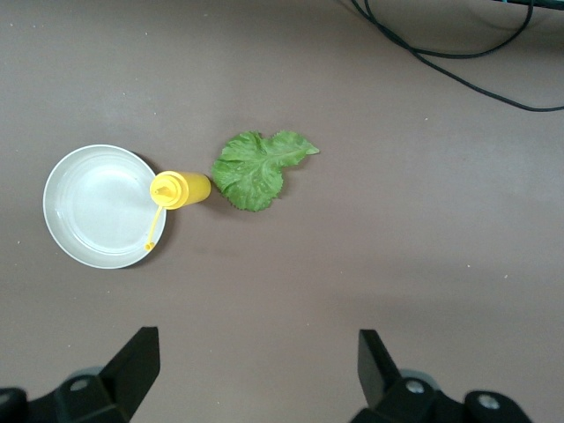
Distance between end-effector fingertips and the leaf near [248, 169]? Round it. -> It's 0.40 metres.
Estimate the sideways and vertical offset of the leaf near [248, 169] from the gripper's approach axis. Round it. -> It's 0.04 metres left and 0.08 metres up in the gripper's frame.
